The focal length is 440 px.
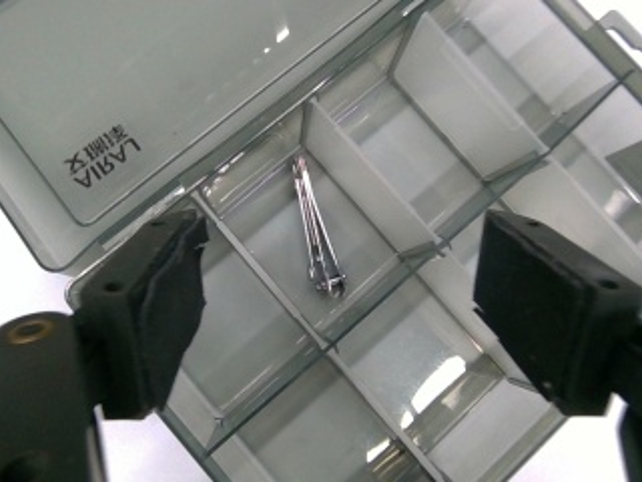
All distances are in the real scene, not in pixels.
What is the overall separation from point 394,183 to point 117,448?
0.480 feet

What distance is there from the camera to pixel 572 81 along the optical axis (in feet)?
0.642

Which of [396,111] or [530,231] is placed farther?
[396,111]

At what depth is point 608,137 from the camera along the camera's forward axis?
0.590 ft

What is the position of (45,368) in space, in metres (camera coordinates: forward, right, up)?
(0.061, -0.040, -0.018)

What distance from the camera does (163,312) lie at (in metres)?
0.082

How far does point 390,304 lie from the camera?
0.174 metres

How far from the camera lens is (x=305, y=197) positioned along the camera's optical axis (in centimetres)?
17.5

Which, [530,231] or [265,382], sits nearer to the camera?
[530,231]

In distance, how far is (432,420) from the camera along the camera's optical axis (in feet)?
0.556

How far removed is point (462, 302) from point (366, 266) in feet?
0.127

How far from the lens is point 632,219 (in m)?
0.189

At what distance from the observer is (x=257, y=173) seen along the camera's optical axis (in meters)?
0.175

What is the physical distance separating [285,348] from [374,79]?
4.58 inches

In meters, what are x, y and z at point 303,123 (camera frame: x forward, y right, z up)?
(0.158, -0.006, 0.042)

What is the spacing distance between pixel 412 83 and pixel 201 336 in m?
0.130

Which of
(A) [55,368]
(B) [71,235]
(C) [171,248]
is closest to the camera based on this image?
(A) [55,368]

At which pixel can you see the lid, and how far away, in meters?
(137, 91), 0.163 meters
